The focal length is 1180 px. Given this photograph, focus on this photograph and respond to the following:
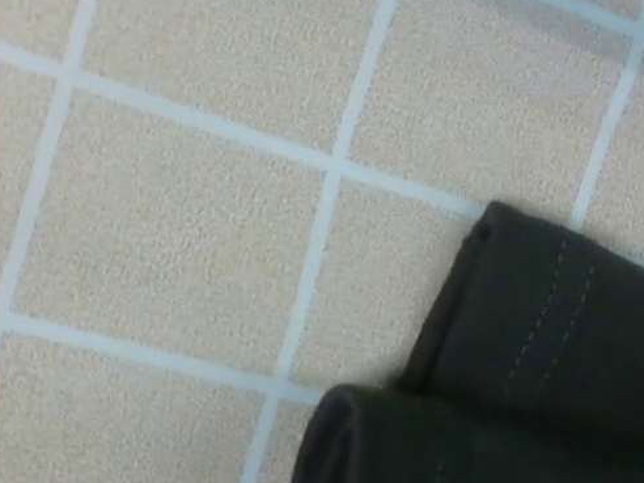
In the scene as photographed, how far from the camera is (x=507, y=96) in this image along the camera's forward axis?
0.726 feet

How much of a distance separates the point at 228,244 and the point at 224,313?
1.2 centimetres

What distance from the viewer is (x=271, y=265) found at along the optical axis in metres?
0.21

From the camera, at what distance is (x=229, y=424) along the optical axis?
20.4cm

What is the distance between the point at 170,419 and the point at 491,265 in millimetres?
66

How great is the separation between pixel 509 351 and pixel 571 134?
43 mm

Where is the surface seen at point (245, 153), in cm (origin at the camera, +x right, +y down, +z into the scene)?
(-1.3, -1.5, 20.6)

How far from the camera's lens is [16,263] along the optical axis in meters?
0.19

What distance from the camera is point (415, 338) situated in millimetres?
217

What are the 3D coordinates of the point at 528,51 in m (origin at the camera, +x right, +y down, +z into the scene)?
(0.038, -0.035, 0.223)

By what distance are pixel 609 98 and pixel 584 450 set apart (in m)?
0.07

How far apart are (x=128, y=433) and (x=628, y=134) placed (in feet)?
0.36

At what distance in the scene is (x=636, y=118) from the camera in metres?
0.23

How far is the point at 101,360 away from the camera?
19.7 centimetres

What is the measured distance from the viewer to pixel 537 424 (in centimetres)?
22.4

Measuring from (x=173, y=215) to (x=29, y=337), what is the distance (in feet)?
0.10

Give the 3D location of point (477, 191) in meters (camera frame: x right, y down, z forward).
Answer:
(0.029, -0.009, 0.220)

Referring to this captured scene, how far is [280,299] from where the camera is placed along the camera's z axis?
0.21 metres
